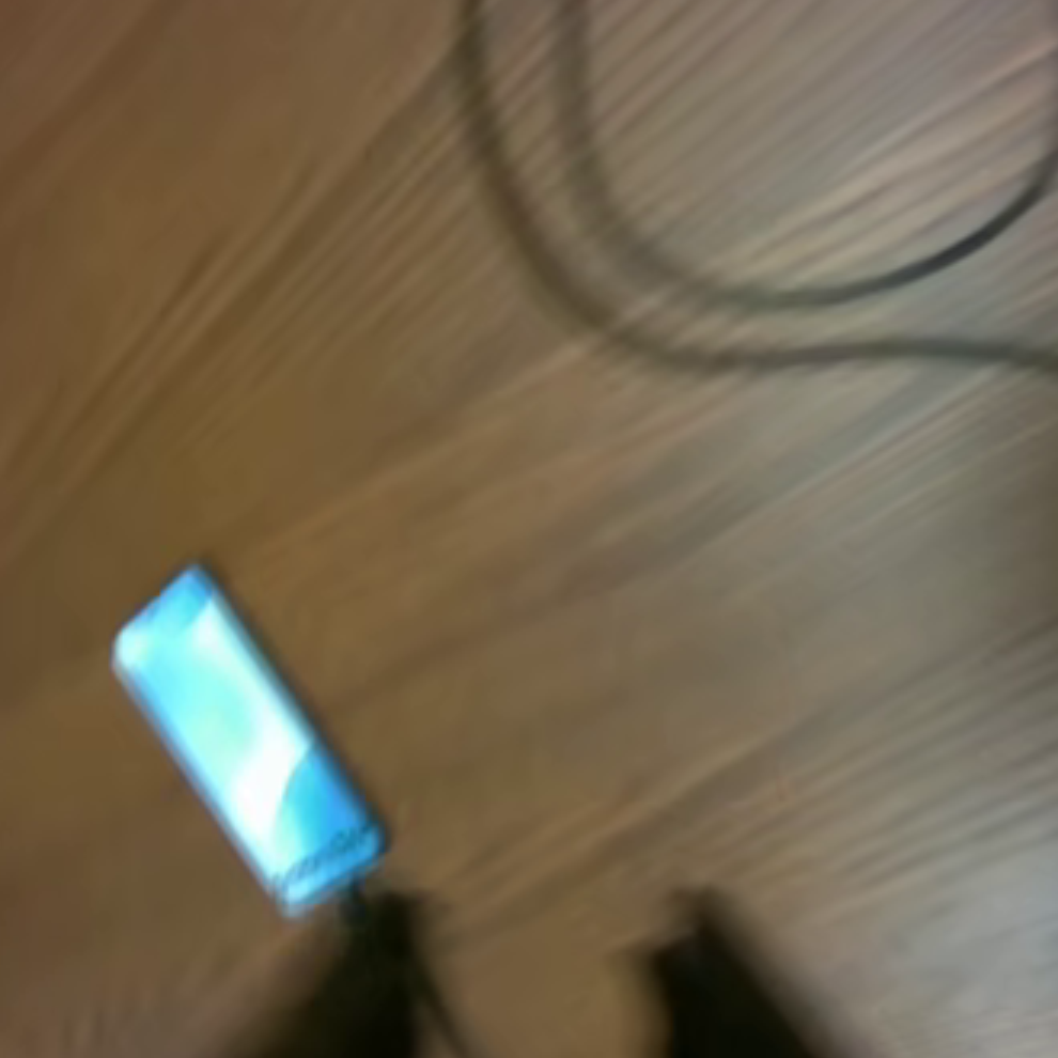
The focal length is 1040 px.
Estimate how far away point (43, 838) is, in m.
0.565
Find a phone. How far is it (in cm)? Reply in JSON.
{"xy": [245, 745], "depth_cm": 49.1}
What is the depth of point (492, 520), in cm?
42.1
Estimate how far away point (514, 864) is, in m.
0.453
